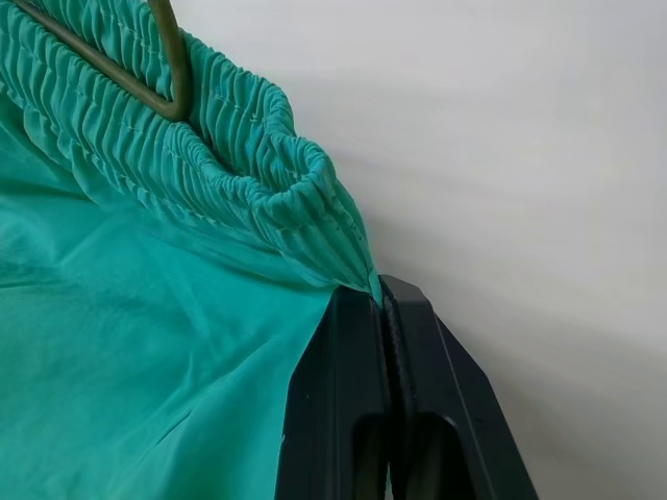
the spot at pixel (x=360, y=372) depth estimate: 6.3 centimeters
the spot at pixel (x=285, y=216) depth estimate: 7.4 centimeters
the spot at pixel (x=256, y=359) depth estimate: 10.4 centimeters
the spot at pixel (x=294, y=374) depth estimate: 6.8 centimeters
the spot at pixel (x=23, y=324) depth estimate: 14.2 centimeters
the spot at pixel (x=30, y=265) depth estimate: 14.7 centimeters
